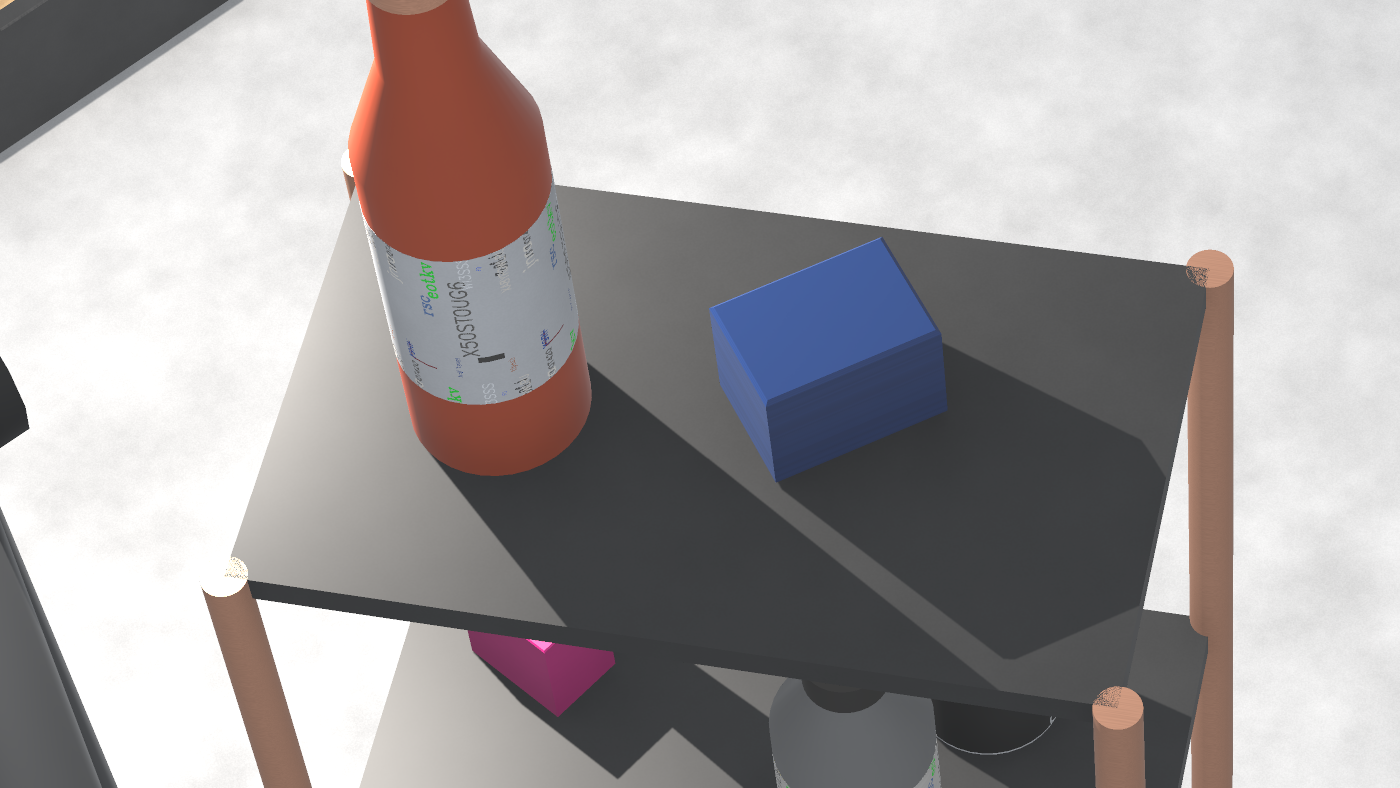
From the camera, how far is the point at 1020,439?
1.557m

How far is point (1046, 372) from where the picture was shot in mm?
1571

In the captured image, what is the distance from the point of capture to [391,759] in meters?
1.757

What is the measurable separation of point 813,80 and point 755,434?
0.949 meters

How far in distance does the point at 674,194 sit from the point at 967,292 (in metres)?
0.867

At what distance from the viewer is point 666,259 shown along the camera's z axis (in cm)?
161.2

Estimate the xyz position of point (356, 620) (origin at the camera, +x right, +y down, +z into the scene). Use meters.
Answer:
(-0.165, 0.108, 2.317)

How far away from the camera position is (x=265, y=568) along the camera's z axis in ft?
5.096

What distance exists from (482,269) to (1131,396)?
22.6 centimetres

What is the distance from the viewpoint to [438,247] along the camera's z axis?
1.468m

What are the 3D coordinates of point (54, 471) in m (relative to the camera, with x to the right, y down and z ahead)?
(-0.318, 0.038, 2.384)

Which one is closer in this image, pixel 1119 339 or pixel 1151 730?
pixel 1119 339

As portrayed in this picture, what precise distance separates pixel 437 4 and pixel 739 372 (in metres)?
0.194

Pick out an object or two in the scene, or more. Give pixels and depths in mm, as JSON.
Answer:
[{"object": "block", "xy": [829, 359], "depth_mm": 1526}]

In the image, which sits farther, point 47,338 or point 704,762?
point 47,338

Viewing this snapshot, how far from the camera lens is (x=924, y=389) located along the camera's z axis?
1549 mm

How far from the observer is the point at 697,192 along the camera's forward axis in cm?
245.0

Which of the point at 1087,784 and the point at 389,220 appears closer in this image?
the point at 389,220
